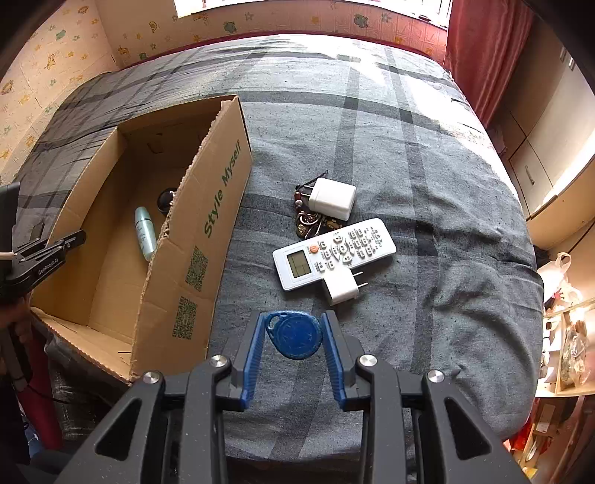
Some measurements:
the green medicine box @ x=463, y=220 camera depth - not in frame
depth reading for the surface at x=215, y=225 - 22 centimeters
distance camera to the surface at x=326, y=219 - 28 centimeters
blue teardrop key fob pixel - x=296, y=333
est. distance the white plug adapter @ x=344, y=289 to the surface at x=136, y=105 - 78 centimeters
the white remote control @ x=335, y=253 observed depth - 24 centimeters
